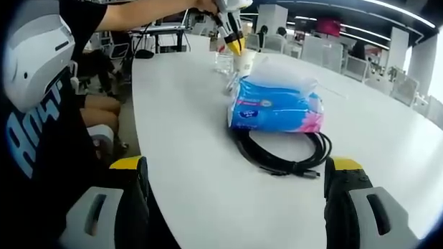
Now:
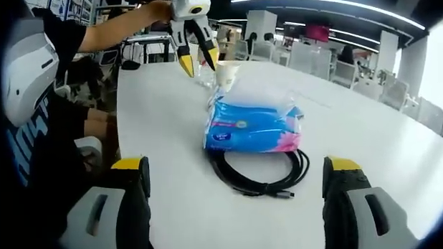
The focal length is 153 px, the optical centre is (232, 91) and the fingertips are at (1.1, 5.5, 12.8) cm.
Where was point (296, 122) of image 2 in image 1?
[318, 103]
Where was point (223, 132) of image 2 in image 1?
[249, 109]
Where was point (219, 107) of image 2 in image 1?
[244, 86]
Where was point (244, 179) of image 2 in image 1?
[271, 157]
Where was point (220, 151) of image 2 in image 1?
[245, 129]
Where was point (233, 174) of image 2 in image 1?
[259, 153]
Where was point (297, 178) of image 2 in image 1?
[321, 158]
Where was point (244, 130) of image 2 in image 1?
[270, 108]
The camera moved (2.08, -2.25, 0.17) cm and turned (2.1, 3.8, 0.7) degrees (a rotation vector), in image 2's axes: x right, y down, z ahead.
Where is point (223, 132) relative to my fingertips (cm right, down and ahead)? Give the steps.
Same point in image 1: (249, 109)
Lens distortion: small
Corrected for the turn = (249, 109) rotated by (-2.1, -3.8, -0.7) degrees = (239, 114)
Shift in y = 114 - 132 = -18 px
Pixels from centre = 114 - 91 = 23 px
Depth = (focal length * move down - pixels from centre * move ahead) / shift = (153 * (-2.25) - 23 * 0.17) / (-18) = (-344.25 - 3.91) / (-18) = -348.16 / (-18) = 19.3 cm
Right of the camera = (x - centre x) * depth / focal length = (223 - 232) * 19.3 / 153 = -1.1 cm
Down from the camera = (y - centre y) * depth / focal length = (132 - 91) * 19.3 / 153 = 5.2 cm
From the fingertips = (right, down, depth) - fingertips = (-1.1, 5.2, 19.3) - (1.1, 5.5, 12.8) = (-2.2, -0.3, 6.5) cm
Is that point where the fingertips would close? no
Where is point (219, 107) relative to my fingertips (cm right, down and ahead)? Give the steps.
Same point in image 1: (244, 86)
Lens distortion: small
Corrected for the turn = (244, 86) rotated by (-2.1, -3.8, -0.7) degrees = (234, 92)
Shift in x = 234 - 219 = 15 px
Pixels from centre = 234 - 232 = 2 px
Depth = (focal length * move right - pixels from centre * move ahead) / shift = (153 * 2.08 - 2 * 0.17) / 15 = (318.24 - 0.34) / 15 = 317.9 / 15 = 21.2 cm
Right of the camera = (x - centre x) * depth / focal length = (219 - 232) * 21.2 / 153 = -1.8 cm
Down from the camera = (y - centre y) * depth / focal length = (107 - 91) * 21.2 / 153 = 2.2 cm
From the fingertips = (right, down, depth) - fingertips = (-1.8, 2.2, 21.2) - (1.1, 5.5, 12.8) = (-2.9, -3.3, 8.4) cm
Is that point where the fingertips would close? no
